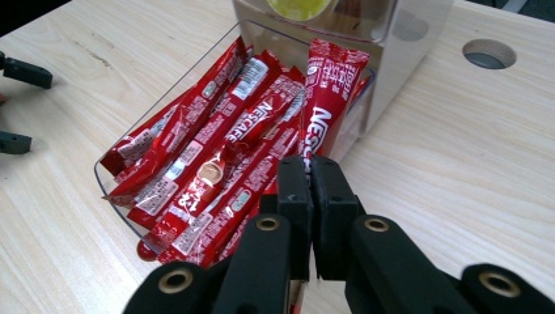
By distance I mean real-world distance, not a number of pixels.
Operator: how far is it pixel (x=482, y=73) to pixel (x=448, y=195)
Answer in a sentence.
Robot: It's about 14.7 centimetres.
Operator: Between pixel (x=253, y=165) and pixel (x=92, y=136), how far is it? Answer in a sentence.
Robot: That's roughly 21.2 centimetres.
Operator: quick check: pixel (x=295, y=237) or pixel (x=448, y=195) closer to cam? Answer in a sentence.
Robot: It's pixel (x=295, y=237).
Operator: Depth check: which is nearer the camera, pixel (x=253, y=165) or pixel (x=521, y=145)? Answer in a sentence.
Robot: Pixel (x=253, y=165) is the nearer one.
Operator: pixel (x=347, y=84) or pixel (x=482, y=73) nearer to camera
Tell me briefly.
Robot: Pixel (x=347, y=84), by the look of it.
